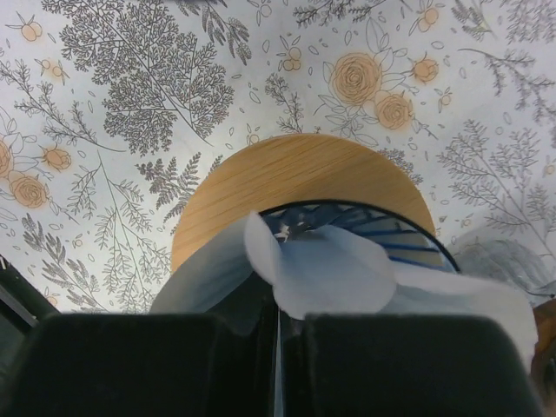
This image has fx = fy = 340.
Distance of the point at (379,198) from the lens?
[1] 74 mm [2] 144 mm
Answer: [2] 144 mm
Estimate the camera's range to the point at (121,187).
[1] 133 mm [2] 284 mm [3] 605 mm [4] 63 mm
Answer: [2] 284 mm
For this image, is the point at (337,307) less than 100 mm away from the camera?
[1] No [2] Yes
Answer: [2] Yes
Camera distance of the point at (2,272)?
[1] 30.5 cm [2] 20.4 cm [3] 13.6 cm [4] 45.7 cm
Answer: [1] 30.5 cm
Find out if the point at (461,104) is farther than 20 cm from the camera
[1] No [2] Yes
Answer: [2] Yes
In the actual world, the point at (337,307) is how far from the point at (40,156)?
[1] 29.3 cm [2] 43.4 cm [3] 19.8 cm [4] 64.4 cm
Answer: [1] 29.3 cm
